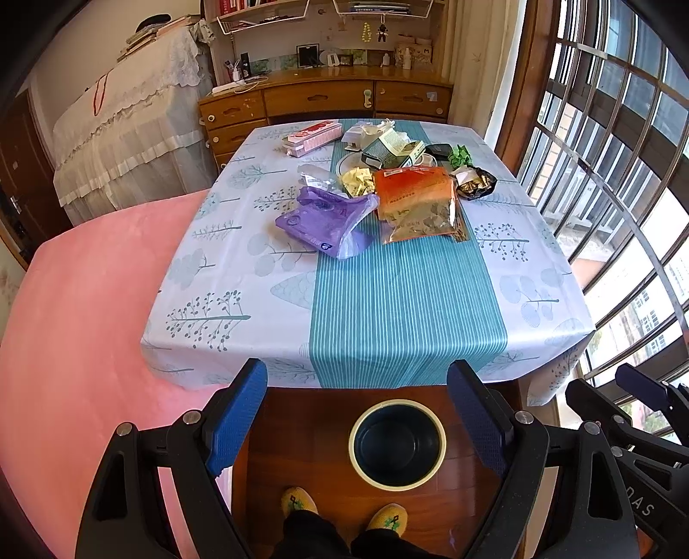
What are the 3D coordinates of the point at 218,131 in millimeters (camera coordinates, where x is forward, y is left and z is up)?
(1011, 678, 813)

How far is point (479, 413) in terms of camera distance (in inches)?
3.11

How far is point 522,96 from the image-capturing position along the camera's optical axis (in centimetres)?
59.7

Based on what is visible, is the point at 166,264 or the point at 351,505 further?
the point at 351,505

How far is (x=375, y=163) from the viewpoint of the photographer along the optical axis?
439 millimetres

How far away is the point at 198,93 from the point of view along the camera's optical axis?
901 mm

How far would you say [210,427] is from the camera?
0.219 ft

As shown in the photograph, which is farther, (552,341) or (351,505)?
(351,505)

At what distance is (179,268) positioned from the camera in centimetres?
34.4

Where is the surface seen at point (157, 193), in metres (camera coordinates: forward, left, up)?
(1.151, 1.147, 0.594)

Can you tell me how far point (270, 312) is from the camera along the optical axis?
30.0 cm

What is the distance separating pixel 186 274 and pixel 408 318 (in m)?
0.317

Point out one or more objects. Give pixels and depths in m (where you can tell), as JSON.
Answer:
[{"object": "green carton", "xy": [390, 150], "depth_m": 0.437}, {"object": "purple plastic bag", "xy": [321, 221], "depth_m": 0.334}, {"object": "pink bed", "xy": [78, 309]}, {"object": "wooden dresser", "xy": [323, 101], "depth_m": 0.933}, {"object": "orange snack packet", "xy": [416, 202], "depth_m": 0.329}, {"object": "crumpled yellow wrapper", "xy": [358, 180], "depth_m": 0.376}]

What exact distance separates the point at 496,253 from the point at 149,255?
0.771 m

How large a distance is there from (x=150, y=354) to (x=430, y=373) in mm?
388

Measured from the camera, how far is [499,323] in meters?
0.287

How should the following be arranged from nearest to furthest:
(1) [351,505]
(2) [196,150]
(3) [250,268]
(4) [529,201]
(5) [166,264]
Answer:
(3) [250,268], (4) [529,201], (5) [166,264], (1) [351,505], (2) [196,150]

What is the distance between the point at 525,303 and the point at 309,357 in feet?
0.929
